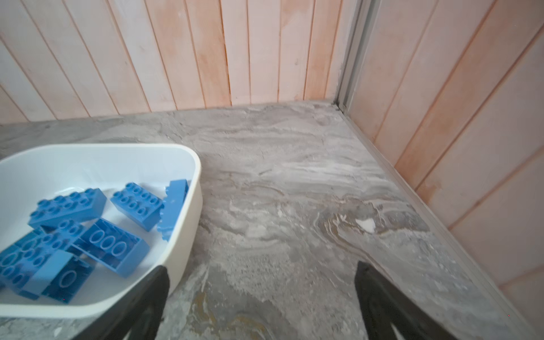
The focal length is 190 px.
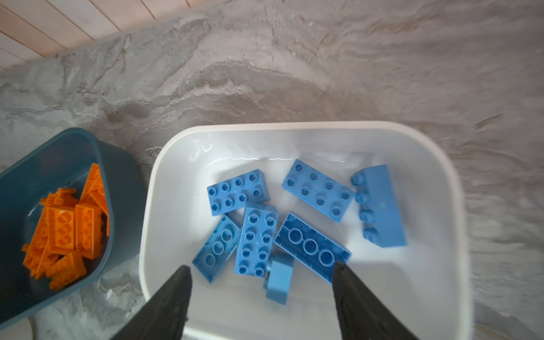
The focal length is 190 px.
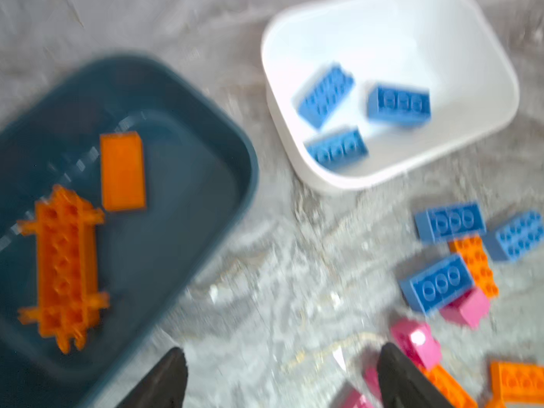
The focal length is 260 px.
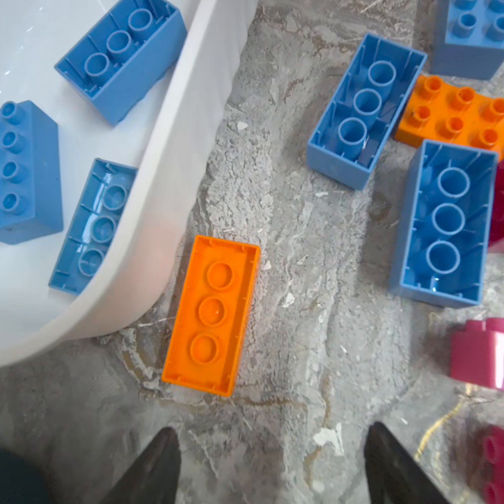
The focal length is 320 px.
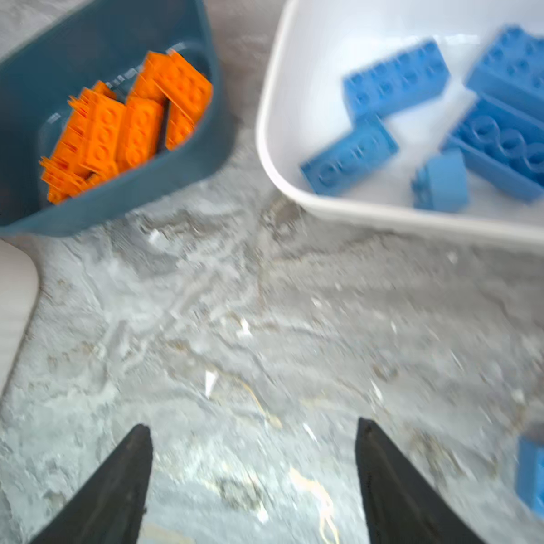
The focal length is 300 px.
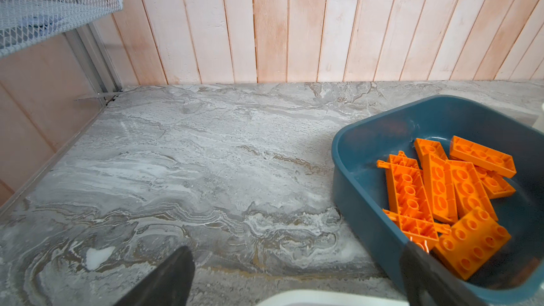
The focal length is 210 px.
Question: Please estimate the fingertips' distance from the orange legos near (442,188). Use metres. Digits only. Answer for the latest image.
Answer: 0.209

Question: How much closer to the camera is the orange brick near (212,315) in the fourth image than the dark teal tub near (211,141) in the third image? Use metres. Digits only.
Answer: 0.101

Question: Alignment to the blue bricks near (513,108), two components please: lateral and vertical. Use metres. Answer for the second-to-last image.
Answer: right 0.180, up 0.085

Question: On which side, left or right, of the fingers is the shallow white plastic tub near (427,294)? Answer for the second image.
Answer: right

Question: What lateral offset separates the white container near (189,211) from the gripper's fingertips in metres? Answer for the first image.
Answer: left 0.061

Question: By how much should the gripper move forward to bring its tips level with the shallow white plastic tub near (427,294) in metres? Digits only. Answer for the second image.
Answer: 0.022

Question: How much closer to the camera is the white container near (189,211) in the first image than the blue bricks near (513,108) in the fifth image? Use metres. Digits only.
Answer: 0.031

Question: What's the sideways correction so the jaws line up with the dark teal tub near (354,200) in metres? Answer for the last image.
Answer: right 0.051

